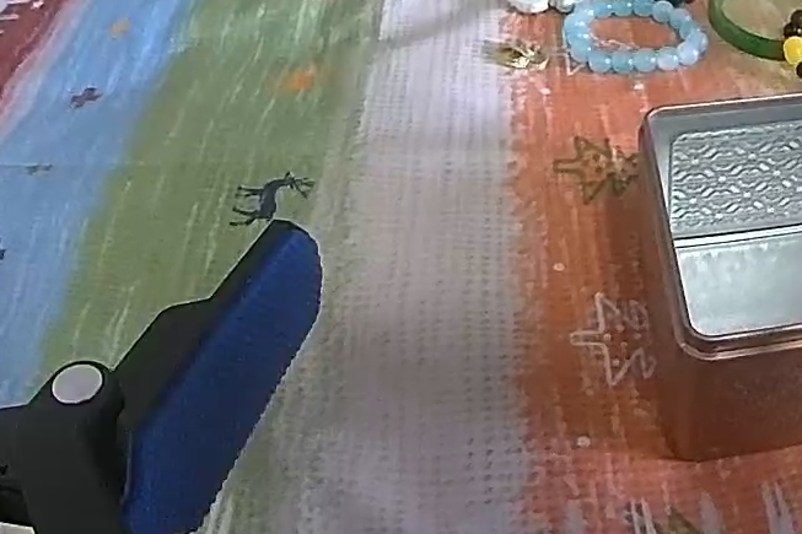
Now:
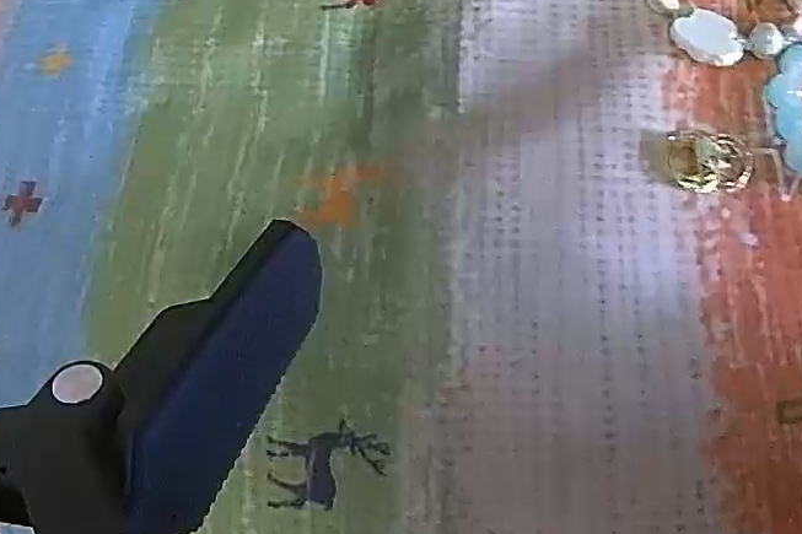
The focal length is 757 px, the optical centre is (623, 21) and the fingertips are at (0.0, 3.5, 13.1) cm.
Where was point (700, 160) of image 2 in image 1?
[518, 55]
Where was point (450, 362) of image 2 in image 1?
[356, 141]
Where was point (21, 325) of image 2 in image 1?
[72, 154]
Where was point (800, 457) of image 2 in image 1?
[567, 191]
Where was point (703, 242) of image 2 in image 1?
[515, 90]
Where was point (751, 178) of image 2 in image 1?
[548, 64]
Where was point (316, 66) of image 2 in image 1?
[295, 24]
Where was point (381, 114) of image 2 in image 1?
[333, 47]
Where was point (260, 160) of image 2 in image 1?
[256, 68]
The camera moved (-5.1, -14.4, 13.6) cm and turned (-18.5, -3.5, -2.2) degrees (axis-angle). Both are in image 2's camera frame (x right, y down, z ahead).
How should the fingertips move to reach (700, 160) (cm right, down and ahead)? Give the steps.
Match in image 1: (518, 55)
Lens distortion: small
With the camera's turn undone = (518, 55) rotated by (18.5, 3.5, 2.2) degrees = (566, -198)
Shift in y = -198 - 160 = -358 px
Pixels from centre = -198 - 21 = -219 px
Depth = (focal length * move down - pixels from centre * move ahead) / shift = (757 * (-14.4) - (-219) * 13.6) / (-358) = (-10900.8 - (-2978.4)) / (-358) = -7922.4 / (-358) = 22.1 cm
Right of the camera = (x - centre x) * depth / focal length = (700 - 623) * 22.1 / 757 = 2.2 cm
Down from the camera = (y - centre y) * depth / focal length = (160 - 21) * 22.1 / 757 = 4.1 cm
From the fingertips = (right, down, depth) - fingertips = (2.2, 4.1, 22.1) - (0.0, 3.5, 13.1) = (2.2, 0.6, 9.0) cm
If I closed now, would that point be between the fingertips? no
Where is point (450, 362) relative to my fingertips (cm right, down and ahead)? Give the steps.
Match in image 1: (356, 141)
Lens distortion: significant, but it mostly cancels in the depth
With the camera's turn undone = (356, 141) rotated by (18.5, 3.5, 2.2) degrees = (407, -115)
Shift in y = -115 - 362 = -477 px
Pixels from centre = -115 - 21 = -136 px
Depth = (focal length * move down - pixels from centre * move ahead) / shift = (757 * (-14.4) - (-136) * 13.6) / (-477) = (-10900.8 - (-1849.6)) / (-477) = -9051.2 / (-477) = 19.0 cm
Right of the camera ~ -4.8 cm
Down from the camera ~ 9.4 cm
From the fingertips = (right, down, depth) - fingertips = (-4.8, 9.4, 19.0) - (0.0, 3.5, 13.1) = (-4.8, 5.9, 5.9) cm
If I closed now, would that point be between the fingertips? no
